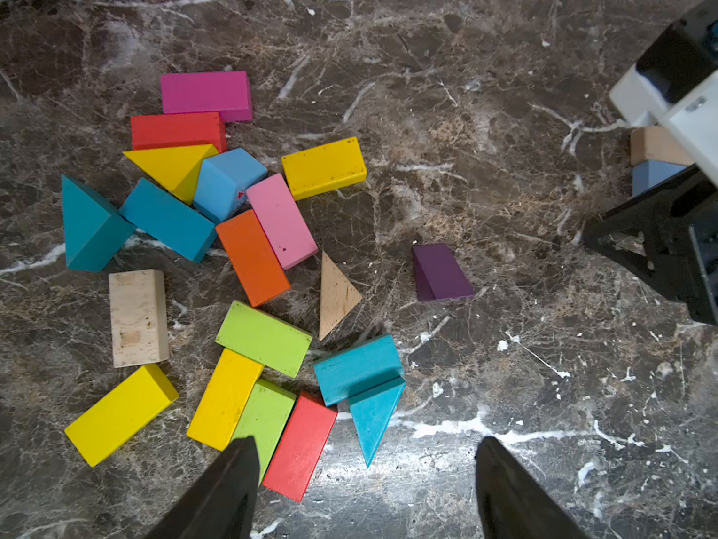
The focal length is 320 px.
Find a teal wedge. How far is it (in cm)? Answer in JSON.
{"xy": [375, 416], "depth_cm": 20.9}
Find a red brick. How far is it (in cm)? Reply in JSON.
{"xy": [302, 446], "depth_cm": 21.7}
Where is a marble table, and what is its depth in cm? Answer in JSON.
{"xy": [525, 67], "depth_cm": 27.7}
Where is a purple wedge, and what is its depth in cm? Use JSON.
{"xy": [440, 272], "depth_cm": 22.8}
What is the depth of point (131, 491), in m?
0.217
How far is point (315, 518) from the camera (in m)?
0.228
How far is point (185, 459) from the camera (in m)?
0.222
